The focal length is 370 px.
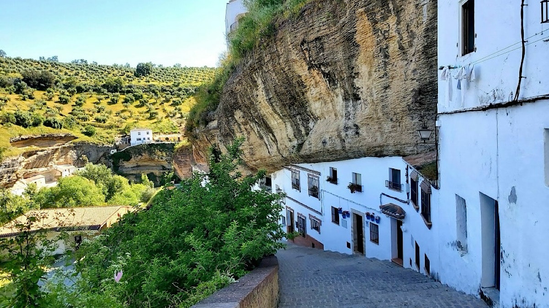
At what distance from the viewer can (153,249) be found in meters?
6.57

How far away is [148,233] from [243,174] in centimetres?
1167

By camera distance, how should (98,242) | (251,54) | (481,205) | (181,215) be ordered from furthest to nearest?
1. (251,54)
2. (98,242)
3. (181,215)
4. (481,205)

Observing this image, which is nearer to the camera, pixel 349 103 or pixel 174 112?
pixel 349 103

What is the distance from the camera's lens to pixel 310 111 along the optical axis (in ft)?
40.6

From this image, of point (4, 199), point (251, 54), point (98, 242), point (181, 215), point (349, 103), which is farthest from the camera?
point (251, 54)

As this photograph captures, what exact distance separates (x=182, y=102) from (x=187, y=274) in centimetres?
6713

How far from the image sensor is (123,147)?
2016 inches

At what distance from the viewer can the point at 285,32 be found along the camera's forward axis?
37.0 feet

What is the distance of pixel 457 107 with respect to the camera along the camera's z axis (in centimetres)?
638

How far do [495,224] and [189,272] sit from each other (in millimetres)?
4609

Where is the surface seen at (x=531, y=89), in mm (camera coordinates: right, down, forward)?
(2830, -714, 4078)

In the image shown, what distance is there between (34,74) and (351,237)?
6882cm

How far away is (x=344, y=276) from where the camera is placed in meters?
8.57

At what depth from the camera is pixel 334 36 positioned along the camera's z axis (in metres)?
9.98

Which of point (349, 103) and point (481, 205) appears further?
point (349, 103)

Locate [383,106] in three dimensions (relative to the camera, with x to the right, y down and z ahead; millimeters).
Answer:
(2886, -1268, 9797)

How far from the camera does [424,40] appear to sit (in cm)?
810

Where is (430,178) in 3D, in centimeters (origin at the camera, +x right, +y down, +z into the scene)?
(333, 53, 792)

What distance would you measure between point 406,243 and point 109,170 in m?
41.4

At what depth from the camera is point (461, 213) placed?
21.3ft

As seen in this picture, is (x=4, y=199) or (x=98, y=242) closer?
(x=4, y=199)

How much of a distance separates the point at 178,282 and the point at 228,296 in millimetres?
1961
